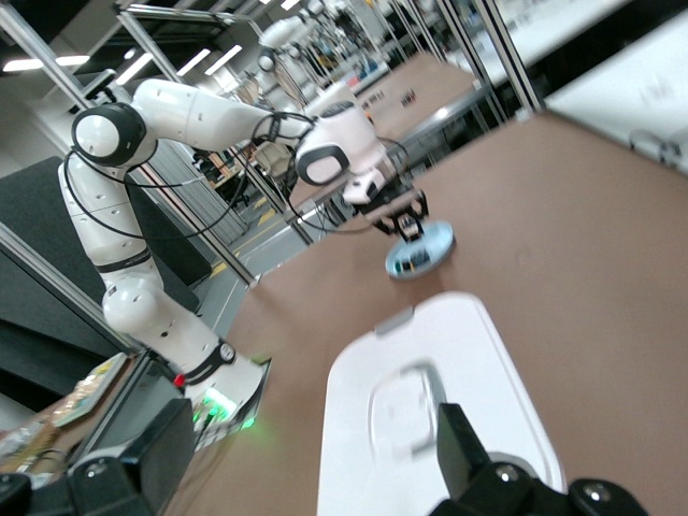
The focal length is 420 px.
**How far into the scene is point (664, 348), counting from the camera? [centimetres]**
Around 49.4 centimetres

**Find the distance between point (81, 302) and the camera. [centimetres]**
Around 161.4 centimetres

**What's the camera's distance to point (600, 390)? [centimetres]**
Around 50.2 centimetres

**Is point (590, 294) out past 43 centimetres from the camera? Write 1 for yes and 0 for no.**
1

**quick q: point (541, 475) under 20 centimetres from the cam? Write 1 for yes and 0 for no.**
0

